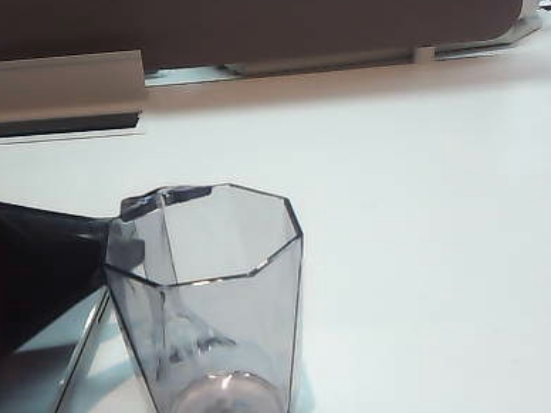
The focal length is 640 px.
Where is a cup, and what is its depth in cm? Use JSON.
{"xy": [183, 324], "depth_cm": 24.3}
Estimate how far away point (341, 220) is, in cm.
45.6
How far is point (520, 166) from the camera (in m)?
0.50
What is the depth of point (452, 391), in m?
0.31
